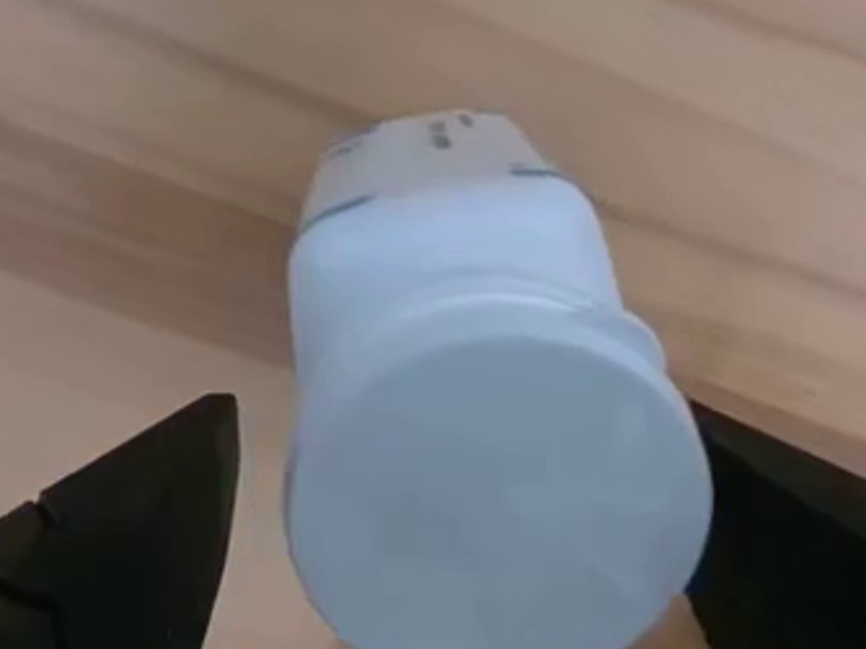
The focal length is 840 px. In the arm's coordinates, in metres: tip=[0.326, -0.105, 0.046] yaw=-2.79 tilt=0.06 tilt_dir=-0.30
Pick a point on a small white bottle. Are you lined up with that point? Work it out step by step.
Small white bottle: at (497, 510)
Spot straight below the gripper: (454, 426)
Error right in the image ≈ 0.003 m
Error up in the image ≈ 0.008 m (measured in the arm's xy plane; from this camera angle, the point appears below the landing spot)
Image right, in the arm's axes = (cos(yaw), sin(yaw)) = (cos(-2.79), sin(-2.79)) = (-0.939, -0.344)
Image up, in the arm's axes = (-sin(yaw), cos(yaw)) = (0.344, -0.939)
Move = error right * image right + error up * image up = 0.003 * (-0.939, -0.344) + 0.008 * (0.344, -0.939) = (0.000, -0.009) m
Target = tip + move = (0.326, -0.105) + (0.000, -0.009) = (0.326, -0.114) m
Length of the move = sqrt(0.000^2 + (-0.009)^2) = 0.009 m
Lined up (within 0.02 m)? 0.009 < 0.02, so yes
